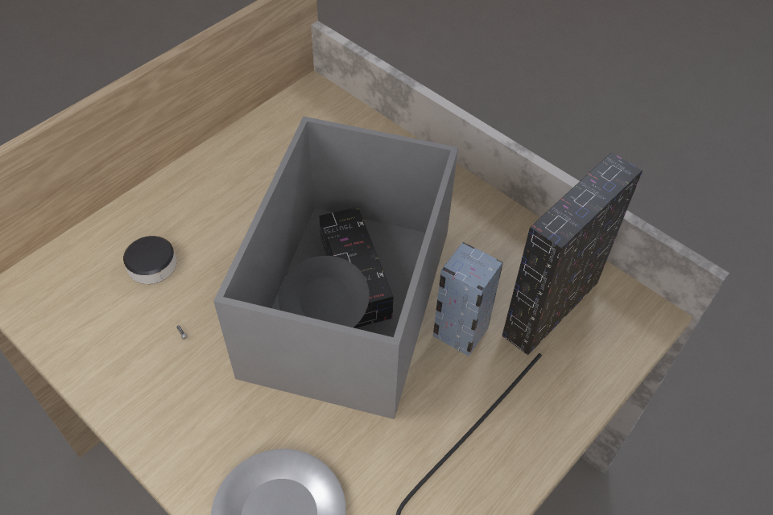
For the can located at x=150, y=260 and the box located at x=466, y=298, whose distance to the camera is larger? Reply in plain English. That's the can.
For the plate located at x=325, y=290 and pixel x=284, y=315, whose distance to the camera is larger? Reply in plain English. That's the plate located at x=325, y=290.
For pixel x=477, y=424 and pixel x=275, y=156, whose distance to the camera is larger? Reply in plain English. That's pixel x=275, y=156.
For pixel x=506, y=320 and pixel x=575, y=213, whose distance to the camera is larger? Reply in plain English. That's pixel x=506, y=320.
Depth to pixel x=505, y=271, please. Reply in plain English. 4.5 feet.
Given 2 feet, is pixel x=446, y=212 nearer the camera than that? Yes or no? No.
